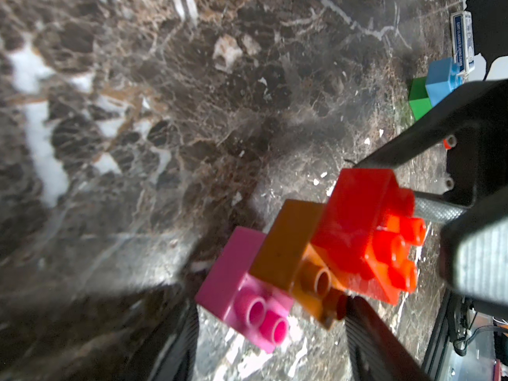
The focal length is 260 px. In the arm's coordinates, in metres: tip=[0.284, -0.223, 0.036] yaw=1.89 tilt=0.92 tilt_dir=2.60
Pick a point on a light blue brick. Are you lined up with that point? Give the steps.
Light blue brick: pixel (441, 81)
Spot straight below the gripper: (267, 308)
Error right in the image ≈ 0.217 m
Error up in the image ≈ 0.128 m
Image right, in the arm's axes = (cos(yaw), sin(yaw)) = (cos(1.89), sin(1.89)) = (-0.314, 0.949)
Image up, in the arm's axes = (-sin(yaw), cos(yaw)) = (-0.949, -0.314)
Move = error right * image right + error up * image up = 0.217 * (-0.314, 0.949) + 0.128 * (-0.949, -0.314) = (-0.190, 0.166) m
Target = tip + move = (0.284, -0.223) + (-0.190, 0.166) = (0.094, -0.057) m
Length of the move = sqrt((-0.190)^2 + 0.166^2) = 0.252 m
Lined up (within 0.02 m)? 0.252 >= 0.02, so no
